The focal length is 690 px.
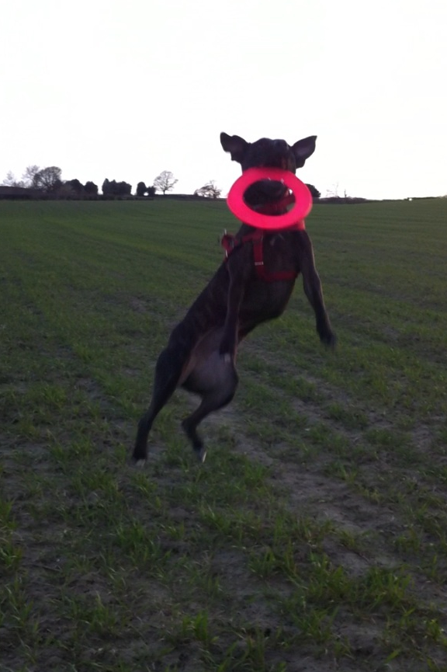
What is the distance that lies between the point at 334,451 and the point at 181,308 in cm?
915

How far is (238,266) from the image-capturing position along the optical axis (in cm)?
284

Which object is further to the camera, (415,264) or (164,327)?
(415,264)

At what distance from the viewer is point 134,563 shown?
4897 millimetres

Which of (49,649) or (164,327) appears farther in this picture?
(164,327)

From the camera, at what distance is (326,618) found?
4254 mm

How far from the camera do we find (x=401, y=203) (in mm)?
73049

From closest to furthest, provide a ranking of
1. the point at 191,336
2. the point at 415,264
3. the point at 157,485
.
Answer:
the point at 191,336, the point at 157,485, the point at 415,264

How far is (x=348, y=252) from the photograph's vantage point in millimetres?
29845

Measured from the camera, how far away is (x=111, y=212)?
66339 millimetres

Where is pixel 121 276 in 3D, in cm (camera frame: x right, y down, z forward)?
(-327, -192, 2211)

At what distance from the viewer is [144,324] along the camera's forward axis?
45.6ft

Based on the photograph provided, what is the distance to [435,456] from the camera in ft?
23.2

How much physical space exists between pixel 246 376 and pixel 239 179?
7.60m

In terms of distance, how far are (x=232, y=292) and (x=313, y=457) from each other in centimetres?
447

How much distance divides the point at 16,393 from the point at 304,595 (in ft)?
18.6

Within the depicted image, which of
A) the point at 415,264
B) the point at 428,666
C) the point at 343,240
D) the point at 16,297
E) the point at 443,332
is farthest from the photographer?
the point at 343,240

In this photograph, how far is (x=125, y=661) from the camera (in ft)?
12.8

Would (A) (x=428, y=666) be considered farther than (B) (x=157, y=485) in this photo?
No

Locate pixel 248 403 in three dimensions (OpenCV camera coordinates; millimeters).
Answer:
(322, 862, 8793)

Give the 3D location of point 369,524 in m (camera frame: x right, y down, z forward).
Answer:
(1.19, 1.53, 5.61)

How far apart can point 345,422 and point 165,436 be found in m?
2.16

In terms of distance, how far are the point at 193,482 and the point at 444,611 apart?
254 cm
